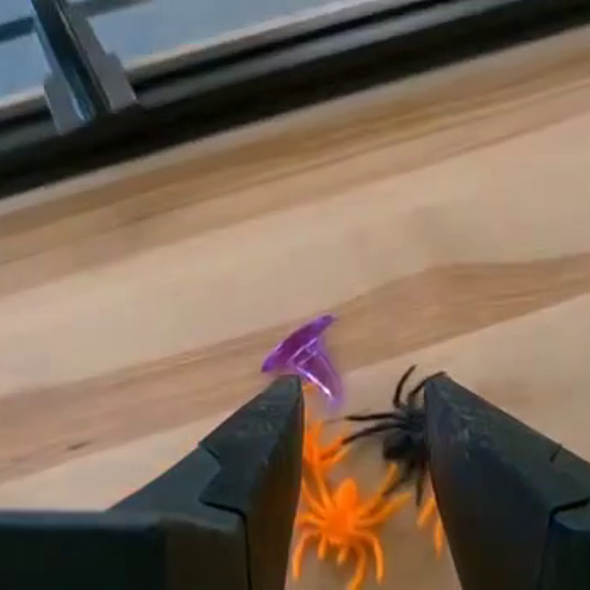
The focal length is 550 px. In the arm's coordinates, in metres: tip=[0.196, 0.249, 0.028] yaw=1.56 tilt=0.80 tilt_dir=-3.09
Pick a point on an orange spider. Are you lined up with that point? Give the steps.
Orange spider: at (341, 507)
Going straight down, the gripper lands at: (367, 447)
Error right in the image: about -0.007 m
Error up in the image: about -0.015 m
Image right, in the arm's axes = (cos(yaw), sin(yaw)) = (cos(1.56), sin(1.56)) = (0.011, 1.000)
Image up, in the arm's axes = (-sin(yaw), cos(yaw)) = (-1.000, 0.011)
Move = error right * image right + error up * image up = -0.007 * (0.011, 1.000) + (-0.015) * (-1.000, 0.011) = (0.015, -0.007) m
New position = tip + move = (0.196, 0.249) + (0.015, -0.007) = (0.211, 0.242) m
Distance to move = sqrt(0.015^2 + (-0.007)^2) = 0.017 m
Lined up (within 0.02 m)? 0.017 < 0.02, so yes
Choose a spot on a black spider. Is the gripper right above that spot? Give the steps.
Black spider: at (404, 429)
Going straight down, the gripper lands at: (367, 447)
Error right in the image: about 0.010 m
Error up in the image: about 0.004 m
Image right, in the arm's axes = (cos(yaw), sin(yaw)) = (cos(1.56), sin(1.56)) = (0.011, 1.000)
Image up, in the arm's axes = (-sin(yaw), cos(yaw)) = (-1.000, 0.011)
Move = error right * image right + error up * image up = 0.010 * (0.011, 1.000) + 0.004 * (-1.000, 0.011) = (-0.004, 0.010) m
New position = tip + move = (0.196, 0.249) + (-0.004, 0.010) = (0.192, 0.259) m
Distance to move = sqrt((-0.004)^2 + 0.010^2) = 0.011 m
Lined up (within 0.02 m)? 0.011 < 0.02, so yes
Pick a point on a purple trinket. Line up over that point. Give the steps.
Purple trinket: at (302, 353)
Going straight down, the gripper lands at: (367, 447)
Error right in the image: about -0.017 m
Error up in the image: about 0.026 m
Image right, in the arm's axes = (cos(yaw), sin(yaw)) = (cos(1.56), sin(1.56)) = (0.011, 1.000)
Image up, in the arm's axes = (-sin(yaw), cos(yaw)) = (-1.000, 0.011)
Move = error right * image right + error up * image up = -0.017 * (0.011, 1.000) + 0.026 * (-1.000, 0.011) = (-0.026, -0.017) m
New position = tip + move = (0.196, 0.249) + (-0.026, -0.017) = (0.170, 0.232) m
Distance to move = sqrt((-0.026)^2 + (-0.017)^2) = 0.031 m
Lined up to begin with (within 0.02 m)? 0.031 >= 0.02, so no
